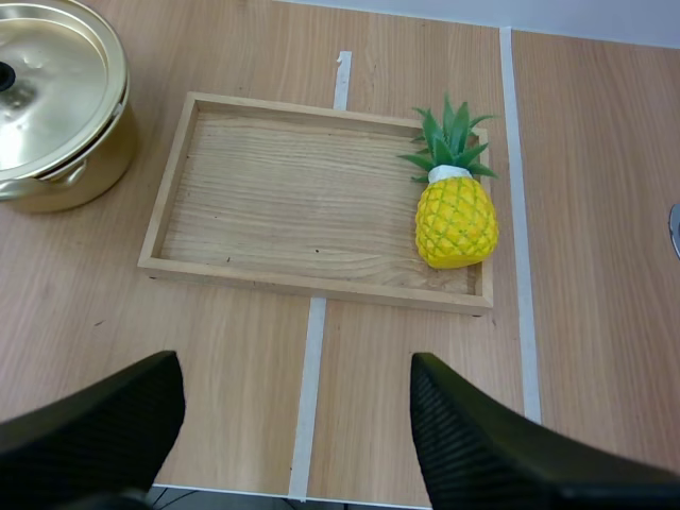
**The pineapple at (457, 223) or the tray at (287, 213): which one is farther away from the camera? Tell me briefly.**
The tray lies farther out.

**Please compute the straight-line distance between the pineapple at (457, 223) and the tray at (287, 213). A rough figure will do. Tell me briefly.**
13 cm

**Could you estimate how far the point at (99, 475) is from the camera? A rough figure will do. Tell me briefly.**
About 8 cm.

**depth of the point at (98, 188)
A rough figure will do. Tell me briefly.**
About 32 cm.

